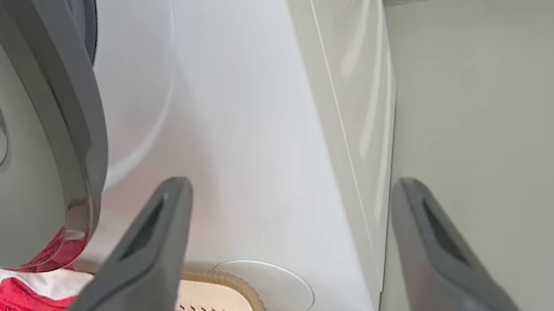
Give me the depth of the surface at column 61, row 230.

about 0.335 metres

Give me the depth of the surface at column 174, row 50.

about 0.338 metres

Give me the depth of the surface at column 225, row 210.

about 0.440 metres

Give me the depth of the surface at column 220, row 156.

about 0.396 metres

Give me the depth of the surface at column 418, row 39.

about 0.933 metres

